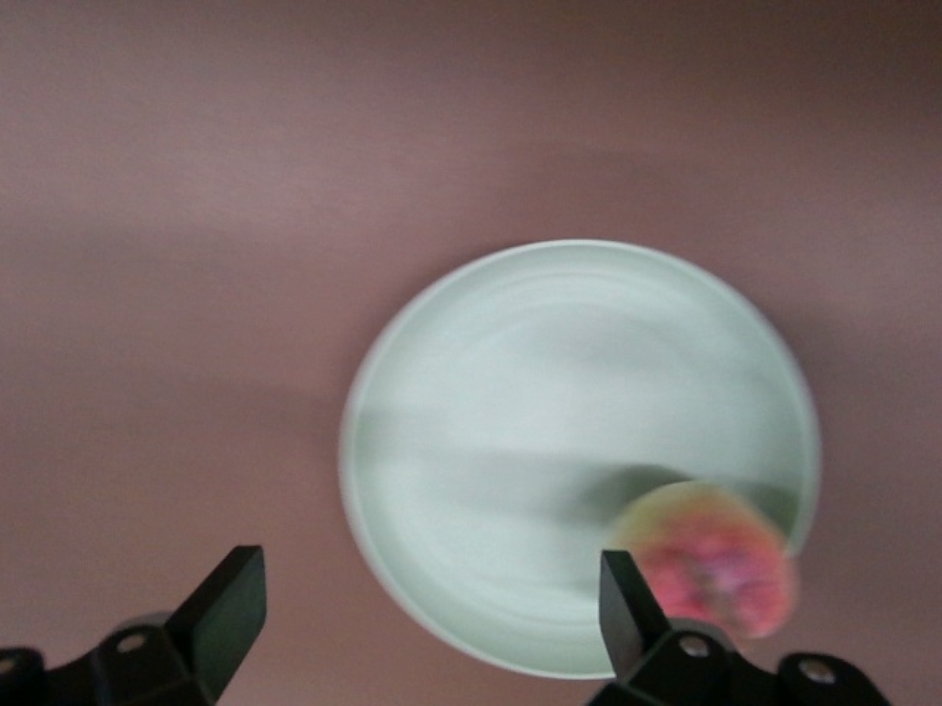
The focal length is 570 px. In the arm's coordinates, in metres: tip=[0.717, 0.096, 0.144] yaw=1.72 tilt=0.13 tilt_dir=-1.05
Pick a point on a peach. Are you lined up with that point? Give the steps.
Peach: pixel (711, 558)
Going straight down, the gripper lands at: (483, 425)
Gap right in the image ≈ 0.103 m
Gap up in the image ≈ -0.040 m
Image right, in the arm's axes = (cos(yaw), sin(yaw)) = (cos(1.72), sin(1.72)) = (-0.149, 0.989)
Image up, in the arm's axes = (-sin(yaw), cos(yaw)) = (-0.989, -0.149)
Move = gap right × image right + gap up × image up = 0.103 × (-0.149, 0.989) + (-0.040) × (-0.989, -0.149) = (0.024, 0.108) m
Goal = tip + move = (0.717, 0.096) + (0.024, 0.108) = (0.741, 0.204) m
Length of the move = √(0.024² + 0.108²) = 0.111 m
Lined up (within 0.02 m)? 0.111 ≥ 0.02, so no
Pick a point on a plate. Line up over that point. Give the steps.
Plate: pixel (564, 378)
Going straight down, the gripper lands at: (483, 425)
Gap right in the image ≈ 0.042 m
Gap up in the image ≈ 0.026 m
Image right, in the arm's axes = (cos(yaw), sin(yaw)) = (cos(1.72), sin(1.72)) = (-0.149, 0.989)
Image up, in the arm's axes = (-sin(yaw), cos(yaw)) = (-0.989, -0.149)
Move = gap right × image right + gap up × image up = 0.042 × (-0.149, 0.989) + 0.026 × (-0.989, -0.149) = (-0.032, 0.038) m
Goal = tip + move = (0.717, 0.096) + (-0.032, 0.038) = (0.685, 0.134) m
Length of the move = √((-0.032)² + 0.038²) = 0.050 m
Lined up before the move (within 0.02 m)? 0.050 ≥ 0.02, so no
